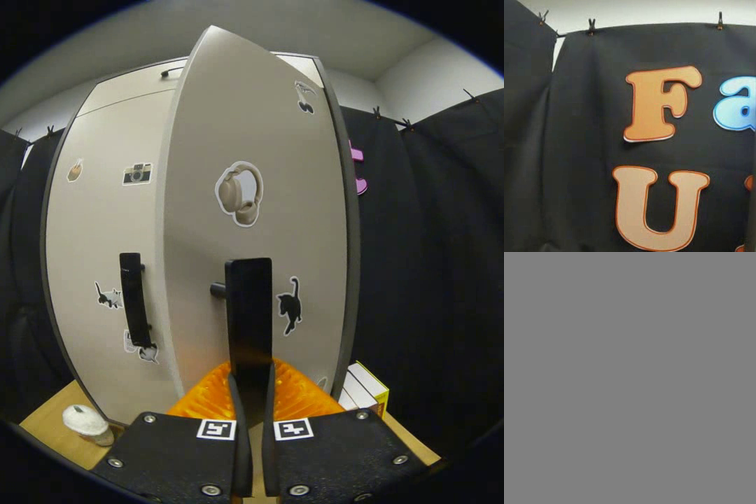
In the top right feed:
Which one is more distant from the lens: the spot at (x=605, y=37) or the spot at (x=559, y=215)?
spot at (x=605, y=37)
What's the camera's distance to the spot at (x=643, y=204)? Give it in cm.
93.4
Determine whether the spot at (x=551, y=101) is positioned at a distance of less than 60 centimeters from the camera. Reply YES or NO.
NO
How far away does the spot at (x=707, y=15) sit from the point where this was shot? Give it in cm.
127.4
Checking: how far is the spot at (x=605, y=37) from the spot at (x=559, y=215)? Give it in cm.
86.4
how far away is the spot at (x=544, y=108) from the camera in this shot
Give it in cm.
107.2
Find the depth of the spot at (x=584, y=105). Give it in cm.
109.4
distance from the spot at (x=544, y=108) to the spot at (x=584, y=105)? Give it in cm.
16.4
